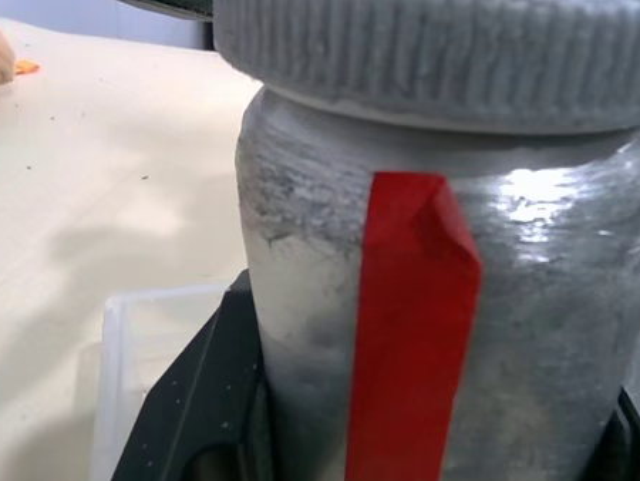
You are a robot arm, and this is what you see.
Tell me if point <12, 382> is farther away than point <16, 300>. (yes/no)

No.

Tell me by how much point <12, 389> is farther from the camera than point <226, 328>.

15.4 centimetres.

In this picture, how far from the camera is point <53, 285>?

28.1 centimetres.

I need to know: is point <9, 306> over 10 centimetres from the camera? (yes/no)

Yes.

I'd like the distance from the camera to point <40, 359>.

24.0 centimetres.

